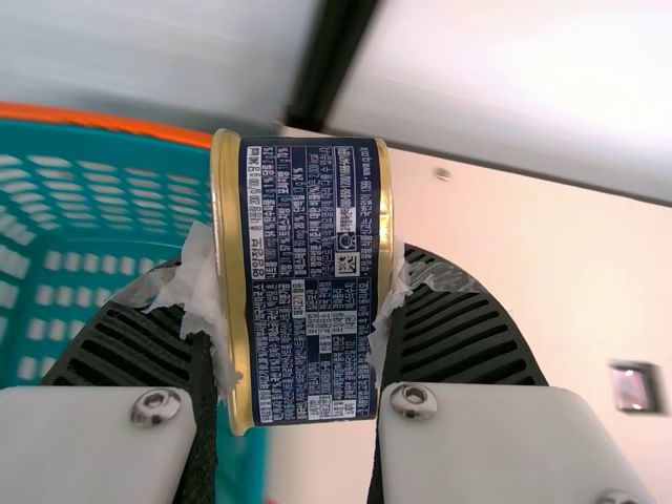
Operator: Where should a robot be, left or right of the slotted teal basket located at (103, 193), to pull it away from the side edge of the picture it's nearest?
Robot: right
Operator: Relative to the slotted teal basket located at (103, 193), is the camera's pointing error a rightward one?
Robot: yes
